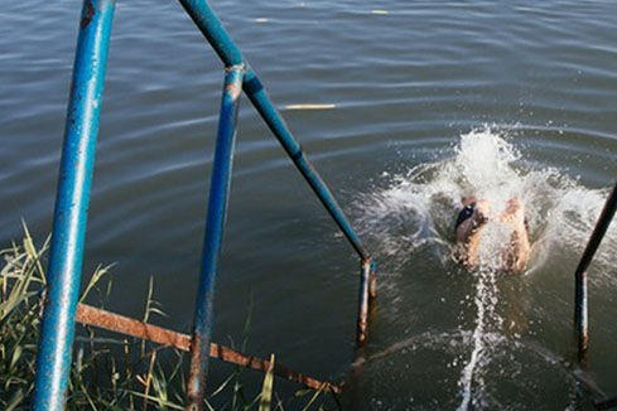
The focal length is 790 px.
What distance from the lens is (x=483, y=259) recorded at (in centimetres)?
517

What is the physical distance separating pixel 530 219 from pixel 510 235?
694 mm

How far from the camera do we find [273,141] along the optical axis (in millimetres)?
7053

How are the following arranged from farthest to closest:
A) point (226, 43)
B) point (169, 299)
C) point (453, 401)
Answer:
point (169, 299) → point (453, 401) → point (226, 43)

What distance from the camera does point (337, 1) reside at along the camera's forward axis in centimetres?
1110

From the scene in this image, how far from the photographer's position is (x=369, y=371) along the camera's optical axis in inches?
171

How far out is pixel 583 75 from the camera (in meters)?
7.98

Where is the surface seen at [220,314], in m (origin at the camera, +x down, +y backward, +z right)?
(0.65, -5.00, -0.52)

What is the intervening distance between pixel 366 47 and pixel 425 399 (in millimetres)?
5814

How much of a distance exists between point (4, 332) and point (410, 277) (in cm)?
270

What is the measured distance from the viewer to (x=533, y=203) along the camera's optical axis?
232 inches

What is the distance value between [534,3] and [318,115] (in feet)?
15.4

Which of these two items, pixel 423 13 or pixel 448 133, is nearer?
pixel 448 133

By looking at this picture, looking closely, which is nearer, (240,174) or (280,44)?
(240,174)

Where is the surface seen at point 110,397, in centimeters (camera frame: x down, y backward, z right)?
(84, -377, -86)

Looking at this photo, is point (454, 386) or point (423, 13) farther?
point (423, 13)

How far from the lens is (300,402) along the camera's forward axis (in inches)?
163

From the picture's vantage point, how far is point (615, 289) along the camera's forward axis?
4.80 meters

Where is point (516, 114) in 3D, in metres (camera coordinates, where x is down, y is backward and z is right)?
(-0.85, -7.23, 1.95)

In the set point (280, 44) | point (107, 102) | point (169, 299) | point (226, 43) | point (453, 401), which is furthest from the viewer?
point (280, 44)

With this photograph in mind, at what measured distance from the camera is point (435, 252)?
17.7 feet

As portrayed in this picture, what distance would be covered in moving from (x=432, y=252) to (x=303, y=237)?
0.93 m

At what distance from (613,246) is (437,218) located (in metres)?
1.28
